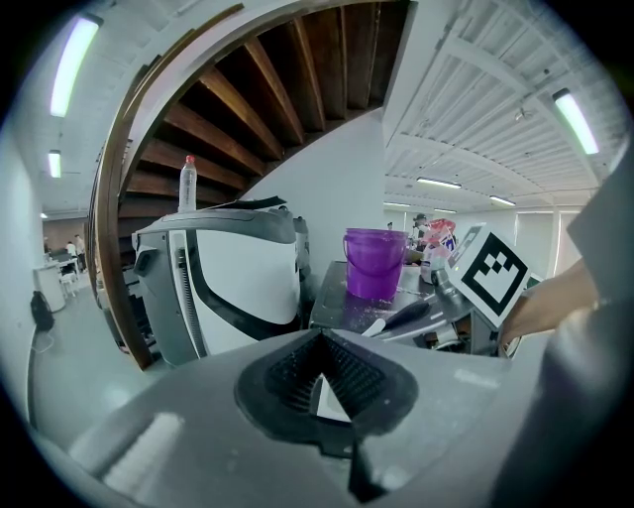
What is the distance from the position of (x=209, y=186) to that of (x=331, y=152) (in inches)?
50.91

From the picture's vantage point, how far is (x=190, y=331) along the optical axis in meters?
0.375

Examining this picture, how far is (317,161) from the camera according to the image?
1422 mm

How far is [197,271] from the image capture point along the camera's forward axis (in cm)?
36.5

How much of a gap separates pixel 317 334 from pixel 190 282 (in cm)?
46.1

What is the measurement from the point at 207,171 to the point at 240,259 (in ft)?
3.797

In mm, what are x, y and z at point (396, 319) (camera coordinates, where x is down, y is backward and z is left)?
(86, -178, -105)

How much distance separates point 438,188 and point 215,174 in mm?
4590

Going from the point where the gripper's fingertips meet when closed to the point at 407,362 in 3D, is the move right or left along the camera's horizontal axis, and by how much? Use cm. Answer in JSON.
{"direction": "right", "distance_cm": 3.6}

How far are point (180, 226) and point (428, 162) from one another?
3.690 meters

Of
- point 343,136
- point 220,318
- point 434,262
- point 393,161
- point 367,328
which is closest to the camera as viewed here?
point 367,328

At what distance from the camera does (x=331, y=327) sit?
24.0 cm

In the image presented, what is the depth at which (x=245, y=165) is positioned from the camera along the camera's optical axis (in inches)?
46.61

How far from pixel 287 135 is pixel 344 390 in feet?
5.502

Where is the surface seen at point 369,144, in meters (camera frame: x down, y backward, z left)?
(-1.196, -1.350, -0.548)

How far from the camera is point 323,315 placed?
0.272 meters

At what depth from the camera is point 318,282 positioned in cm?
163.7

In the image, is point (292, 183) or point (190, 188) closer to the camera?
point (190, 188)

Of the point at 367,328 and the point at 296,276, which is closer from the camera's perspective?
the point at 367,328

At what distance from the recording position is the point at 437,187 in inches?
119.17

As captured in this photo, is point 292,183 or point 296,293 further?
point 292,183

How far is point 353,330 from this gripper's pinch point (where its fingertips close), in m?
0.146

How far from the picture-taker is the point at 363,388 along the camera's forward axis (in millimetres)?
64

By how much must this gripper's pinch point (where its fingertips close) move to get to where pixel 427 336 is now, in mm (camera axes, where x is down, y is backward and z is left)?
(26, -6, -98)

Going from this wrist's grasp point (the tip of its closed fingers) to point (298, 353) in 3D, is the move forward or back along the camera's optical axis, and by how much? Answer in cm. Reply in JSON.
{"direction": "back", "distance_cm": 3.0}

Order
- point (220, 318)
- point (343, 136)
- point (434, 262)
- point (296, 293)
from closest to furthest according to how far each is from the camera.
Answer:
point (220, 318), point (434, 262), point (296, 293), point (343, 136)

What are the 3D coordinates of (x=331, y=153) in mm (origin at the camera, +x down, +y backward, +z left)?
(-1074, -1393, -140)
